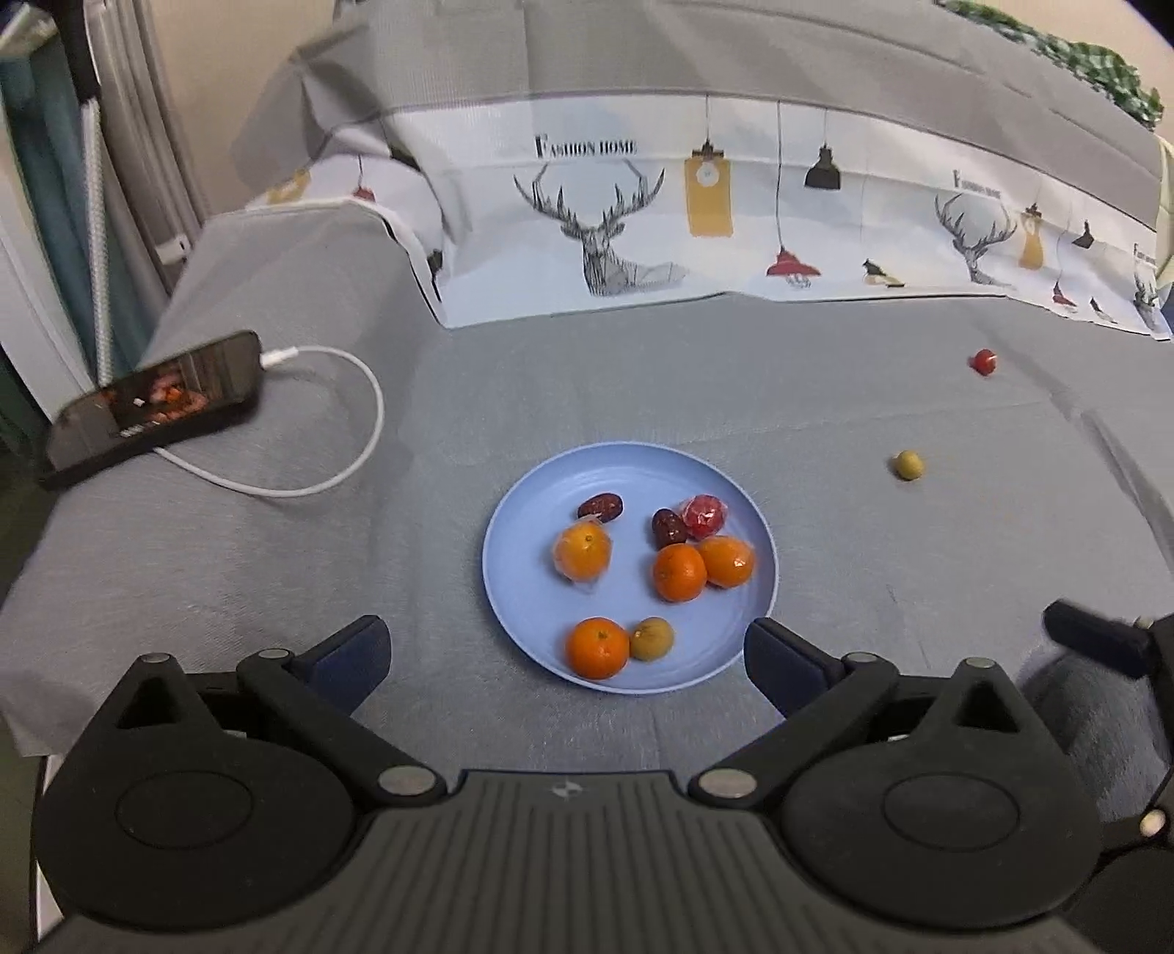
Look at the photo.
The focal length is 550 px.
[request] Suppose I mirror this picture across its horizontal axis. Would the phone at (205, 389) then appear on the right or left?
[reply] Left
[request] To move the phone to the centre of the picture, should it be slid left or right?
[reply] Right
